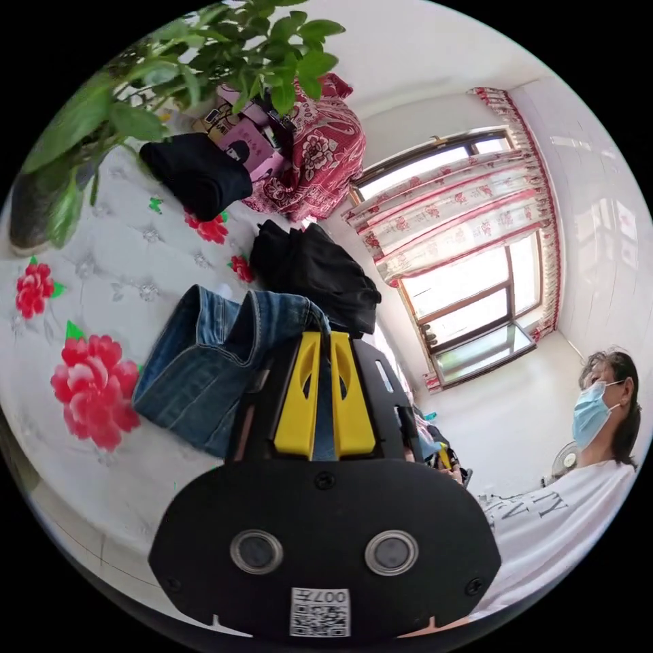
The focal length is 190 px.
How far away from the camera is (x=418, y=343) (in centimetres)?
250.2

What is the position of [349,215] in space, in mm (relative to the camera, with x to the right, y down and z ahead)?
(204, -1105, 1621)

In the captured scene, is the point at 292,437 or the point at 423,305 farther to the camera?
the point at 423,305

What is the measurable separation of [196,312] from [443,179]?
205.8 cm

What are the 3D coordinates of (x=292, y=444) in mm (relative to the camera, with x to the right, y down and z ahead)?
(-13, 40, 61)

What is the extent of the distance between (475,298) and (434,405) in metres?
1.653

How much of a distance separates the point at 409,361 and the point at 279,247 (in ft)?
8.727

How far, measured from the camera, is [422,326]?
256.2 centimetres

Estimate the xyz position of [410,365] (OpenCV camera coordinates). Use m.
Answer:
(1.248, 0.508, 2.725)

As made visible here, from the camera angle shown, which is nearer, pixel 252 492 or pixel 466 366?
pixel 252 492

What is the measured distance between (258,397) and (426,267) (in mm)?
2105

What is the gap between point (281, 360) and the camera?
9.5cm

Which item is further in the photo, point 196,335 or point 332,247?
point 332,247

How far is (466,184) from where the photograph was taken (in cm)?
114.5

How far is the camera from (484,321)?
7.585 ft

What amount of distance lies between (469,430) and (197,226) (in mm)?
3031

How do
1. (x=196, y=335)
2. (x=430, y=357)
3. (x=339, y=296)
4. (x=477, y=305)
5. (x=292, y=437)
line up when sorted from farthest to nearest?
(x=430, y=357) > (x=477, y=305) > (x=339, y=296) > (x=196, y=335) > (x=292, y=437)

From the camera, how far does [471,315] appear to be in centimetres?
232.0

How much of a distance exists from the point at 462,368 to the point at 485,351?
47.7 cm

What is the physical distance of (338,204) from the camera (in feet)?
5.093

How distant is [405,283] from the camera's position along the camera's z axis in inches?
81.79

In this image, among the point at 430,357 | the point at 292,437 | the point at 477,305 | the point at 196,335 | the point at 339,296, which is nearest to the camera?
the point at 292,437

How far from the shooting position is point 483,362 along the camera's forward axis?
7.957 ft
